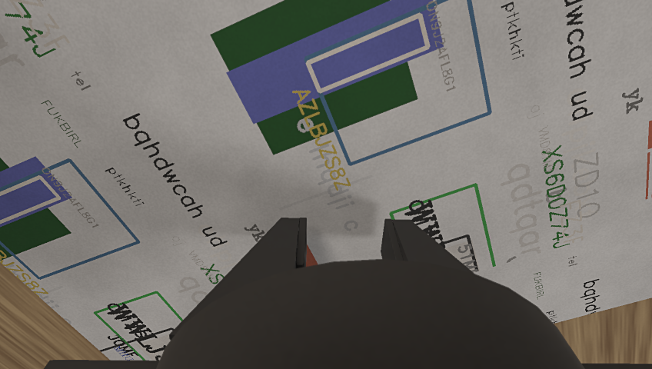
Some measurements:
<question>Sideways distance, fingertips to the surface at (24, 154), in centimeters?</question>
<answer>10cm to the left</answer>
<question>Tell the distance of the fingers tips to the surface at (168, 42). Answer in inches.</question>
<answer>3in</answer>
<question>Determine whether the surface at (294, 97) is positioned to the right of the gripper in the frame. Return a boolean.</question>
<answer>false</answer>
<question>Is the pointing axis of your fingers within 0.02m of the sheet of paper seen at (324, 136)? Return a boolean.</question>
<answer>false</answer>
